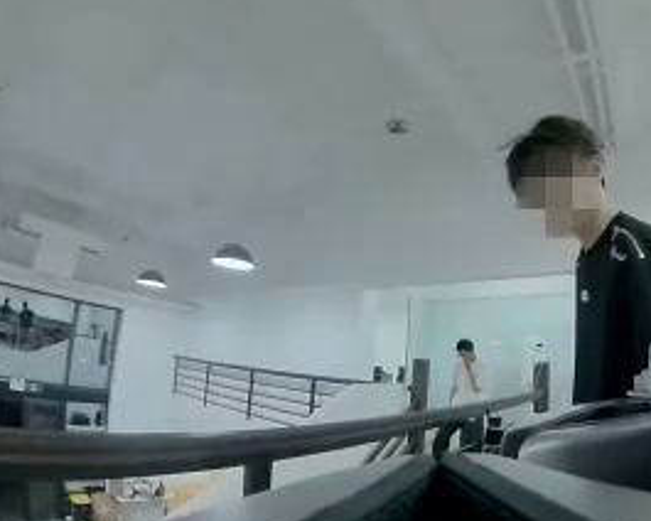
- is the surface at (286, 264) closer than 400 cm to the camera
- No.
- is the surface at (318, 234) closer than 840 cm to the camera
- Yes.
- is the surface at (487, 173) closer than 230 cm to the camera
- No.
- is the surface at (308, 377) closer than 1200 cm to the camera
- Yes.
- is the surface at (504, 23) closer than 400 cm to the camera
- Yes.
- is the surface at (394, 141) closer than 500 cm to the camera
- Yes.
